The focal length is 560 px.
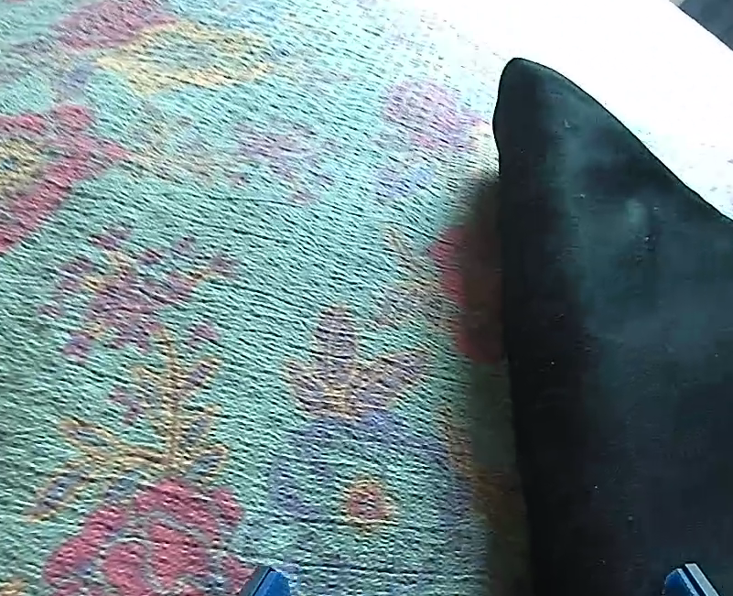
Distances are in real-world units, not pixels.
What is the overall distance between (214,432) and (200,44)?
195 millimetres

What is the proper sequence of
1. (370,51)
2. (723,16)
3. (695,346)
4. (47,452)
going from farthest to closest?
(723,16) > (370,51) > (695,346) > (47,452)

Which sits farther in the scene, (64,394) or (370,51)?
(370,51)

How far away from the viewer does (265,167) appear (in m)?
0.20

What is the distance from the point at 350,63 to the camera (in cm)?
27.5

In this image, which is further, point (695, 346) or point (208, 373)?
point (695, 346)

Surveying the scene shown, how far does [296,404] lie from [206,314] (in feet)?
0.12

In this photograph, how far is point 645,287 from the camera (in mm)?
181

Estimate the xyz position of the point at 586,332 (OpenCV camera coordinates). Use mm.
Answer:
(65, 9, 159)

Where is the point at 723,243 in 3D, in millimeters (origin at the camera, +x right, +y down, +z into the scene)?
(160, -33, 221)

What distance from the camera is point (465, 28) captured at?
1.228 ft

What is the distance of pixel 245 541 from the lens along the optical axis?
0.405ft

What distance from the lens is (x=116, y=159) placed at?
18.0 centimetres

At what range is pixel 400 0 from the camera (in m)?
0.36

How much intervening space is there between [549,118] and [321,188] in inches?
3.93

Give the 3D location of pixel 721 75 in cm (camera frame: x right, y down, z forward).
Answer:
(62.2, -46.1, 84.7)

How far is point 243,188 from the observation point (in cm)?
19.1

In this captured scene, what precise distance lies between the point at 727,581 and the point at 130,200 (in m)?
0.22

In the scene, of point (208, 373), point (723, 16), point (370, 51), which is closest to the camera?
point (208, 373)

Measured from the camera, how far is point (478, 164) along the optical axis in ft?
0.84

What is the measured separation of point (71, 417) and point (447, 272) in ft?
0.44

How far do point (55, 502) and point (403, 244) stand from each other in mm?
140
